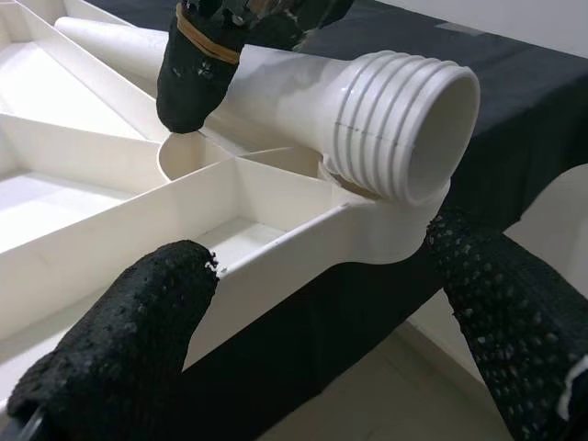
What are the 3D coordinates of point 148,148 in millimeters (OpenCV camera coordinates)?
(-70, -34, 178)

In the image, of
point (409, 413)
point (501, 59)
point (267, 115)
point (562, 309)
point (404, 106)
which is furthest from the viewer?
point (409, 413)

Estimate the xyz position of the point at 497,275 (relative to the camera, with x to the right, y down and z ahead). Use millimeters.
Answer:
(40, 11, 73)

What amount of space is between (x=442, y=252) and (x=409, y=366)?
0.857m

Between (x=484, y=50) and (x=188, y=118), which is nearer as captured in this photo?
(x=188, y=118)

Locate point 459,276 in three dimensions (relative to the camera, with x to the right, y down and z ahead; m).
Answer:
(0.037, 0.013, 0.083)

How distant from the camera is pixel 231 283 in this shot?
0.108 m

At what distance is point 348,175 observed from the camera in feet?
0.464

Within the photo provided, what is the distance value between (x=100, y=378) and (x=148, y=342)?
10 mm

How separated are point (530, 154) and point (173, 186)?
36.1 centimetres

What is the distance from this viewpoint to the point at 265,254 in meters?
0.114

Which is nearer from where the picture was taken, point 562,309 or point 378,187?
point 562,309

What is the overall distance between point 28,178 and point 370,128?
7.84 inches

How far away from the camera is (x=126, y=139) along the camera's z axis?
0.176 meters

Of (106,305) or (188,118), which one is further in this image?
(188,118)

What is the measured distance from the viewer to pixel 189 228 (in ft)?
0.540

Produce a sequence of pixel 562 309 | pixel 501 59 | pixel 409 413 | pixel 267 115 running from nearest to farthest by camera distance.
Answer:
pixel 562 309
pixel 267 115
pixel 501 59
pixel 409 413

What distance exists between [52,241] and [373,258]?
0.398 ft

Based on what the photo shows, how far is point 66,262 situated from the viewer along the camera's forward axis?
0.428ft

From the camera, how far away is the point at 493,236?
0.269 feet

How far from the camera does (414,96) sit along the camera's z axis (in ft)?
0.376

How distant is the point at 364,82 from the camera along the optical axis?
0.123 meters

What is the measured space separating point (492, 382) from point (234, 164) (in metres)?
0.129
